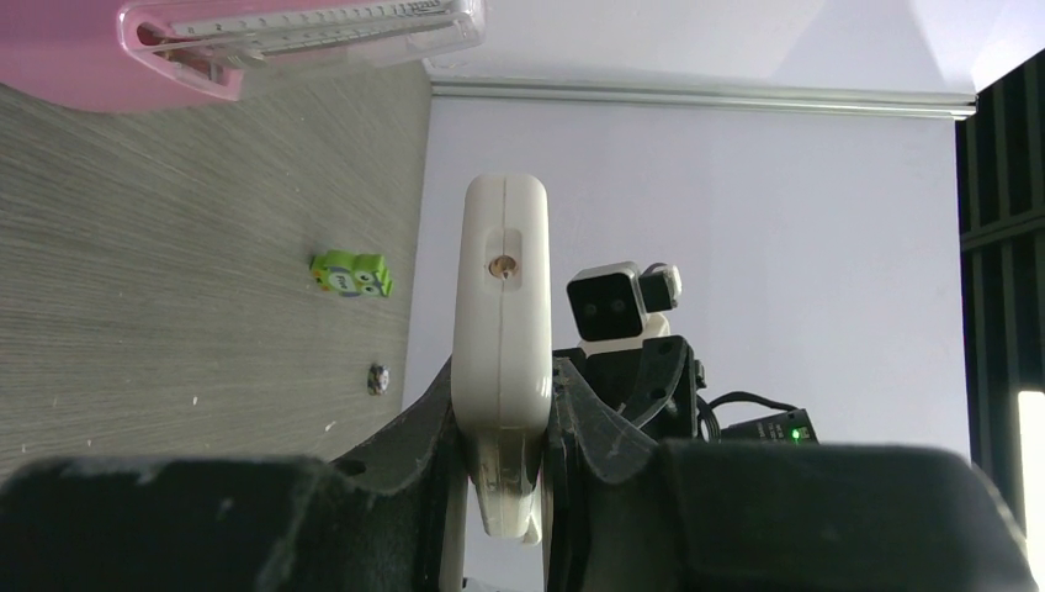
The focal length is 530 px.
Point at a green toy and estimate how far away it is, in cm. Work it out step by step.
Pixel: (350, 274)
Endpoints: (313, 273), (388, 273)
Size in pixels = 388 - 313 = 75 px
Physical size ≈ 7.3 cm
Distance = focal length · physical size / size in pixels = 530 · 7.3 / 75 = 51.6 cm
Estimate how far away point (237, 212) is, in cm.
38.7
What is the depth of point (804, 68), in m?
0.853
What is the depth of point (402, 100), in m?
0.763
